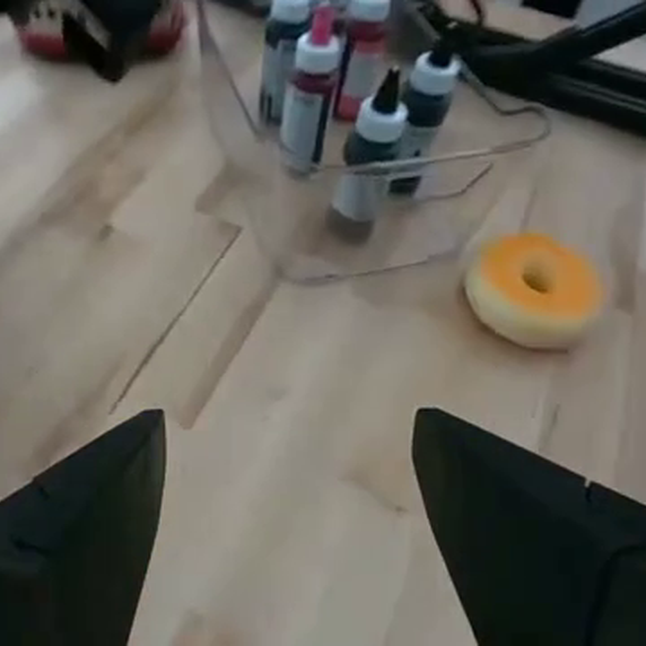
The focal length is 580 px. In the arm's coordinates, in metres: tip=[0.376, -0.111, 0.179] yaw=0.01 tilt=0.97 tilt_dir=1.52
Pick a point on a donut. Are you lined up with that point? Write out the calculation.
Donut: pixel (533, 288)
Going straight down, the gripper lands at: (232, 612)
Error right in the picture ~ 0.196 m
Error up in the picture ~ 0.192 m
Picture right, in the arm's axes = (cos(yaw), sin(yaw)) = (cos(0.01), sin(0.01)) = (1.000, 0.010)
Picture up, in the arm's axes = (-sin(yaw), cos(yaw)) = (-0.010, 1.000)
Move = error right * picture right + error up * picture up = 0.196 * (1.000, 0.010) + 0.192 * (-0.010, 1.000) = (0.194, 0.194) m
New position = tip + move = (0.376, -0.111) + (0.194, 0.194) = (0.570, 0.083) m
Length of the move = sqrt(0.194**2 + 0.194**2) = 0.274 m
Lined up (within 0.02 m)? 0.274 >= 0.02, so no
